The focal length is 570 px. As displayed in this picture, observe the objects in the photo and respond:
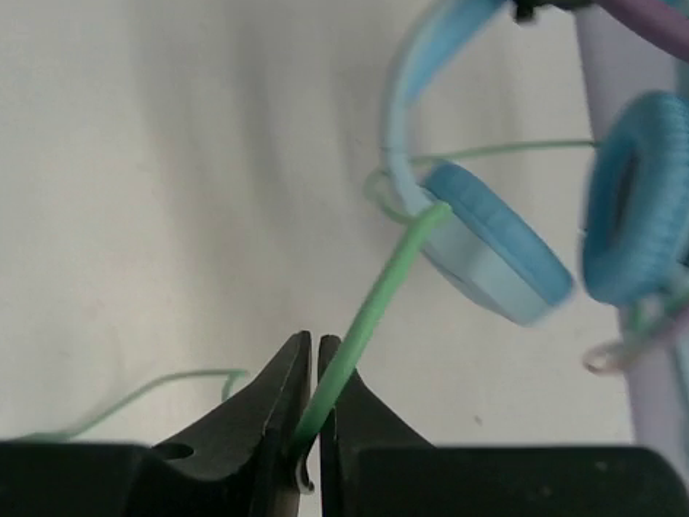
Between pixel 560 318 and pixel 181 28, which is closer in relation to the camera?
pixel 181 28

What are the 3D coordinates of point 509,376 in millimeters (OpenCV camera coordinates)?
(163, 117, 563)

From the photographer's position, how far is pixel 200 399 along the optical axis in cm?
42.6

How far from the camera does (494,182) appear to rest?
0.578 metres

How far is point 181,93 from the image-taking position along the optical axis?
44.4 cm

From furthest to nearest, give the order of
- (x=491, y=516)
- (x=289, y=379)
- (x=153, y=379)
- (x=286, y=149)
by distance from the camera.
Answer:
(x=286, y=149) > (x=153, y=379) > (x=289, y=379) > (x=491, y=516)

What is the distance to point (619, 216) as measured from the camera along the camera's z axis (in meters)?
0.308

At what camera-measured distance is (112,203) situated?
0.413m

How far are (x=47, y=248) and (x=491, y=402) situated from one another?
411mm

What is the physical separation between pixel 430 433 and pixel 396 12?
392mm

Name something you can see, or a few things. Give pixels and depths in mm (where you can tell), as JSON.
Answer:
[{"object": "headphones", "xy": [498, 239], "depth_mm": 298}, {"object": "thin pale-green cable", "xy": [375, 312]}]

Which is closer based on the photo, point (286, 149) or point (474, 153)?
point (286, 149)

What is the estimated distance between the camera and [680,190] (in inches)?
11.03

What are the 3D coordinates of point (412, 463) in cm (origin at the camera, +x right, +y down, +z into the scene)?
(0.4, 1.2, 3.2)

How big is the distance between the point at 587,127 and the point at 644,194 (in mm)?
398

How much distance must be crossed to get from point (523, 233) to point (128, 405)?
11.57 inches

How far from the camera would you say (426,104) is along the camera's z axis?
54.9 cm

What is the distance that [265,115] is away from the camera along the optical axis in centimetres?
47.3
